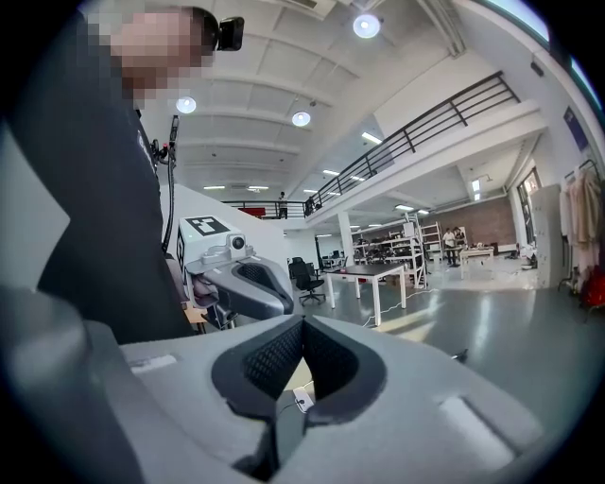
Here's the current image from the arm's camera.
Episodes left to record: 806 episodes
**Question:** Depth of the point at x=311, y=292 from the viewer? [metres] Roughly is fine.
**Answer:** ~3.1 metres

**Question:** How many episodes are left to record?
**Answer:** There are 806 episodes left to record.

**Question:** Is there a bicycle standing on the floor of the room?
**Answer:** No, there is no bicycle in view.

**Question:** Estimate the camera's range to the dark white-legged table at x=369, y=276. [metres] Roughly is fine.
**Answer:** ~1.7 metres

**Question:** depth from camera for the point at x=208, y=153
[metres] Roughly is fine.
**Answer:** ~4.7 metres

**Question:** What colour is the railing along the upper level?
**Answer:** Black

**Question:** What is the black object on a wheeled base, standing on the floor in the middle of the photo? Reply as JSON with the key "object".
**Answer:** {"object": "office chair"}

